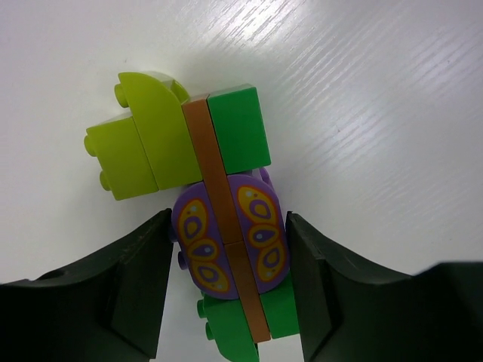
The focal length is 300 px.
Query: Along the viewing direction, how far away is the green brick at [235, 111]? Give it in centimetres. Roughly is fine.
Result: 11 centimetres
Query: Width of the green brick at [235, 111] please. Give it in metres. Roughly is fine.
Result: 0.02 metres
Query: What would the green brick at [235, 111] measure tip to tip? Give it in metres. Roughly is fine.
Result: 0.03 metres
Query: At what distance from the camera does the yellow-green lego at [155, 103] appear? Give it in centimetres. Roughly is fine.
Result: 11 centimetres
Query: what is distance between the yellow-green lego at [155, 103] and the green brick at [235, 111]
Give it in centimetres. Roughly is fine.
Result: 3 centimetres
